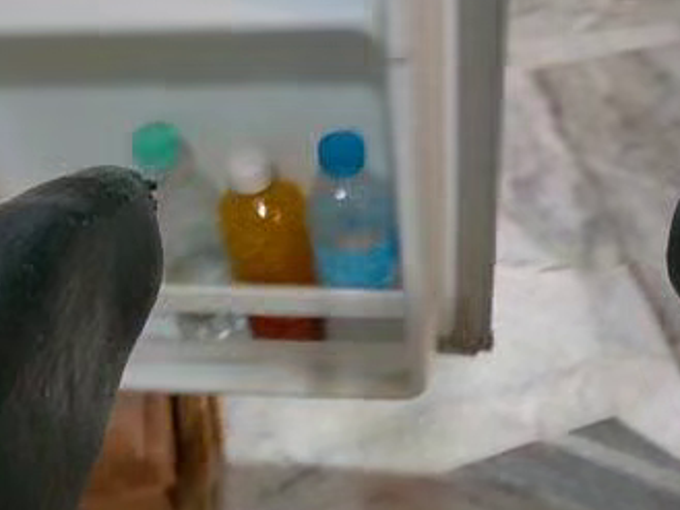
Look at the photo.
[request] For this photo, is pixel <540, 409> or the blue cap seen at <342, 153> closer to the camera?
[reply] the blue cap seen at <342, 153>
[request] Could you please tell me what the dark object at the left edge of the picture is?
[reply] A gripper finger
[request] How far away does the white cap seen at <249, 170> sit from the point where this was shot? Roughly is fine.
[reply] 21 inches
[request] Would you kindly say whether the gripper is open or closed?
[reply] The gripper is open.
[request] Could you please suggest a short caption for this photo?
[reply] Bottles in a fridge door shelf
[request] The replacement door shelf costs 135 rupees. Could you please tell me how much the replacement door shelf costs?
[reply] It costs 135 rupees.
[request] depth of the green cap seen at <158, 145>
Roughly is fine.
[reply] 22 inches
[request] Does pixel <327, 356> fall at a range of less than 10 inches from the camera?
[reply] no
